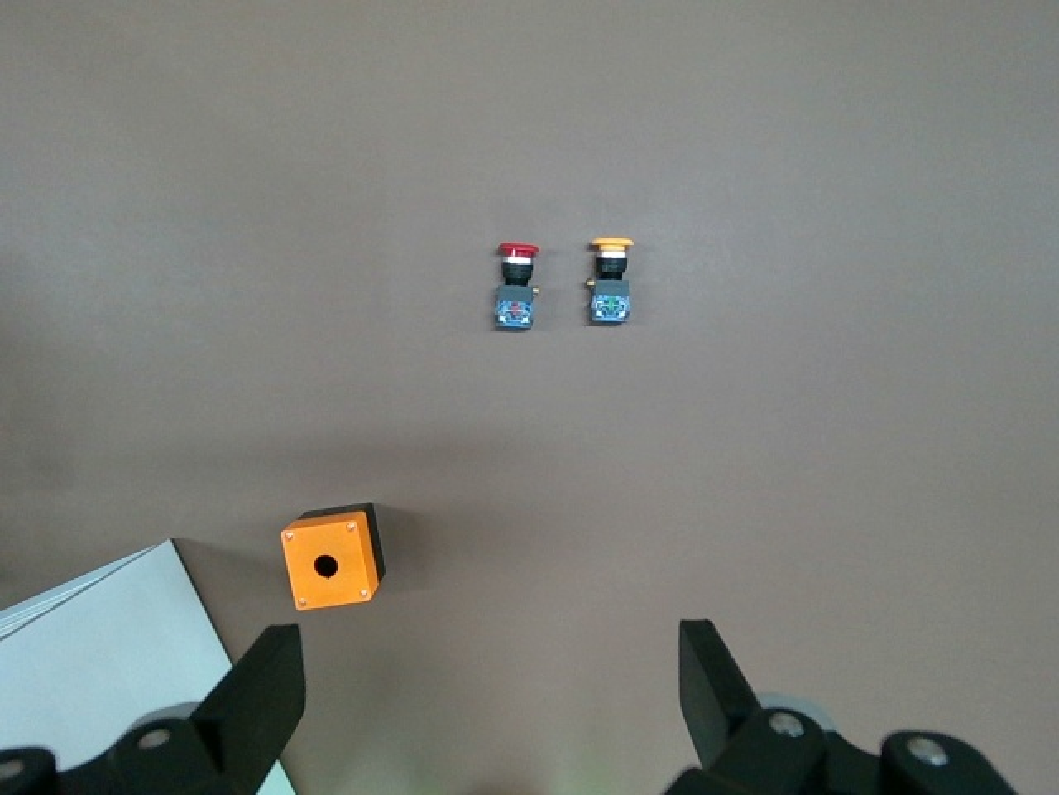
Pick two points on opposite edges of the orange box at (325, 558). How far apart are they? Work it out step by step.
Actual size ≈ 8.8 cm
Endpoints: (287, 565), (381, 549)
Size in pixels = √((381 - 287)² + (565 - 549)²) = 95 px
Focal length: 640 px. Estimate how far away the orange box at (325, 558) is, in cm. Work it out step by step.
Depth = focal length · actual size / size in pixels = 640 · 8.8 / 95 = 59.3 cm
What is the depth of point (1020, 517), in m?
0.645
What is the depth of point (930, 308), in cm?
62.0
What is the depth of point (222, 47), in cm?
59.2
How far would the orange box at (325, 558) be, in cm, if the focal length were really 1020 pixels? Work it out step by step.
Depth = focal length · actual size / size in pixels = 1020 · 8.8 / 95 = 94.5 cm
